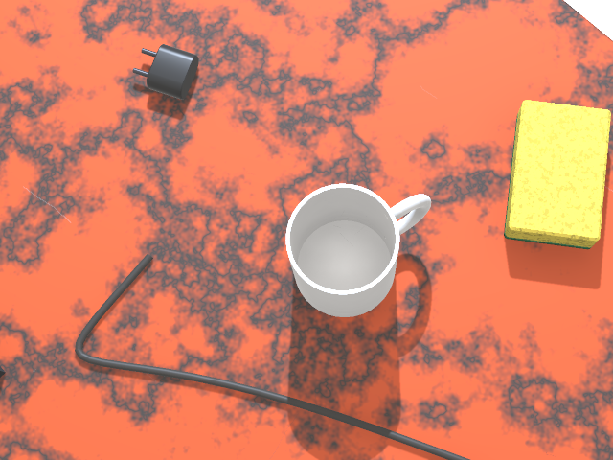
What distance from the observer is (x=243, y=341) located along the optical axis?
866 mm

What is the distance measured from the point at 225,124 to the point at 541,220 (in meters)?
0.273

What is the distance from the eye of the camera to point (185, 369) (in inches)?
33.99

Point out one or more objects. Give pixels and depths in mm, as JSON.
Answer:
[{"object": "mug", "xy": [348, 246], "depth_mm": 876}, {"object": "sponge", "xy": [557, 174], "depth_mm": 852}]

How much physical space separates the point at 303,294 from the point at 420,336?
9.9 centimetres

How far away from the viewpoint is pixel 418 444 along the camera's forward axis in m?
0.835

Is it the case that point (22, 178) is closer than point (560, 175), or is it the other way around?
point (560, 175)

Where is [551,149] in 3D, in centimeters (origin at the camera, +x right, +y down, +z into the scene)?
(19.4, -6.4, 85.7)

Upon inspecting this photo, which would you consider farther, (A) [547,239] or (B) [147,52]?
(B) [147,52]

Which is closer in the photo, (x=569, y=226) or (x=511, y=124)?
(x=569, y=226)

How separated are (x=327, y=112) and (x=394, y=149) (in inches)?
2.56

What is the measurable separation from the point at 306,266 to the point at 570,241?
0.690 ft

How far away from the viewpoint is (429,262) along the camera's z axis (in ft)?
2.869

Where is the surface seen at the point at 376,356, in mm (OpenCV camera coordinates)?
(56, 101, 858)

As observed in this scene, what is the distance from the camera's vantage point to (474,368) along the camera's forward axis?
853 mm

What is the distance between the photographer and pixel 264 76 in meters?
0.919

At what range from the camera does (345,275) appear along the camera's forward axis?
871mm

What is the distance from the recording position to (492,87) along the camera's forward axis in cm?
90.7
